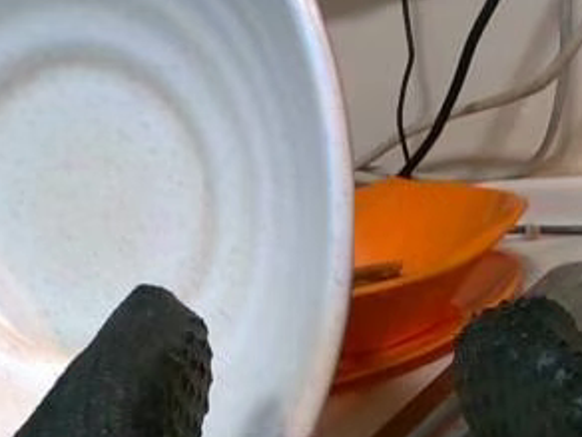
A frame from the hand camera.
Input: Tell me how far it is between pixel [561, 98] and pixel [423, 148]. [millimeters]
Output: 100 millimetres
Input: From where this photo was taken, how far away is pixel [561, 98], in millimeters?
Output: 538 millimetres
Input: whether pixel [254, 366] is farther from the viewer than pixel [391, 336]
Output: No
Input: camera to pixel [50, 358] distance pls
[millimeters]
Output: 180 millimetres
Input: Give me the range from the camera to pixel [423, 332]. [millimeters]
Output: 419 millimetres
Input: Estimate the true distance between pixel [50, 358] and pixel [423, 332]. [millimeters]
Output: 271 millimetres
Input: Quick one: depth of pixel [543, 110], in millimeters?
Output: 553 millimetres
